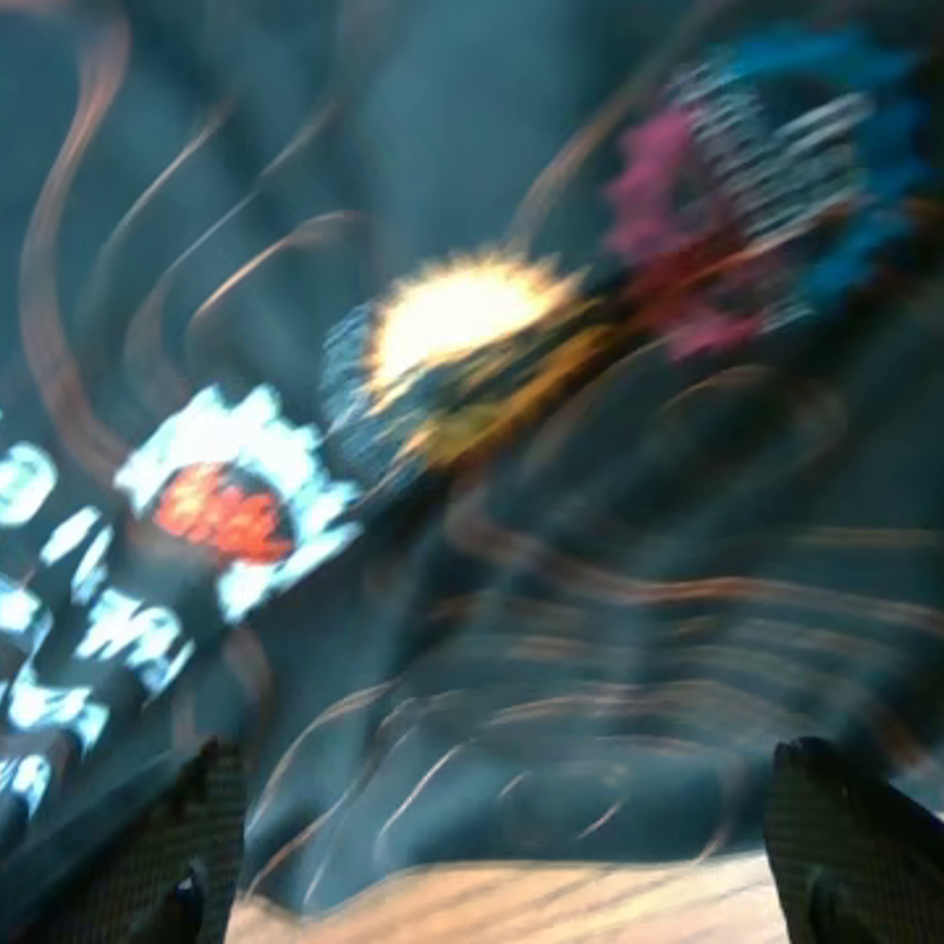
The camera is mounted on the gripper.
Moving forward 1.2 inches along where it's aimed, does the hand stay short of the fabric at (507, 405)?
yes
